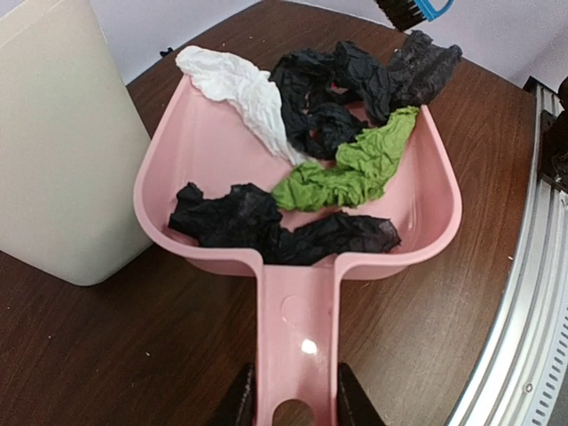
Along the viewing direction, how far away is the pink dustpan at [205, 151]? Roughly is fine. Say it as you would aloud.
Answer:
fifteen centimetres
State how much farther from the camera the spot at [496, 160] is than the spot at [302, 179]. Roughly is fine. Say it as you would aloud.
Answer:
twenty-three centimetres
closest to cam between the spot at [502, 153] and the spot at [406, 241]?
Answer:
the spot at [406, 241]
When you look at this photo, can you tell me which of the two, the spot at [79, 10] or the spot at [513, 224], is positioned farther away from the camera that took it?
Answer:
the spot at [513, 224]
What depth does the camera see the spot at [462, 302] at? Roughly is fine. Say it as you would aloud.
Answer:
twenty-eight centimetres
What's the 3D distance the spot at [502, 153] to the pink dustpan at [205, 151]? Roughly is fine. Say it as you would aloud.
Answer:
forty-three centimetres
